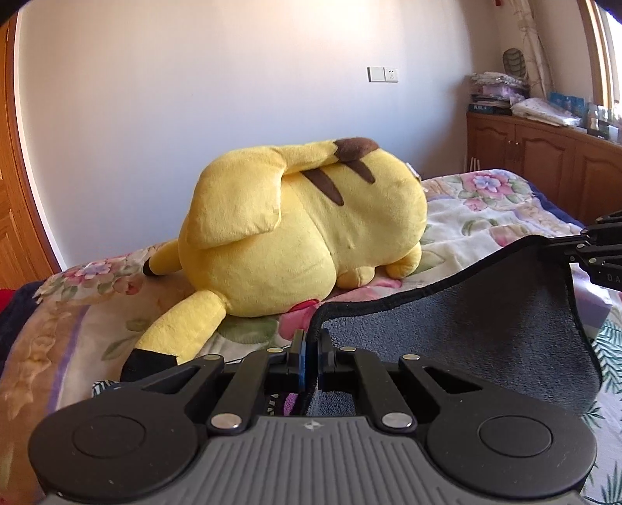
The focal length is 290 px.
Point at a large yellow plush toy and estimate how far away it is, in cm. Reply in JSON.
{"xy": [279, 225], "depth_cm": 35.4}
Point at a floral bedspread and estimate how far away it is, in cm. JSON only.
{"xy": [89, 318], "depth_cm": 38.2}
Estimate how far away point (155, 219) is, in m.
1.271
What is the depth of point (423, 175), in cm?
154.8
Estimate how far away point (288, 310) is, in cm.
38.4
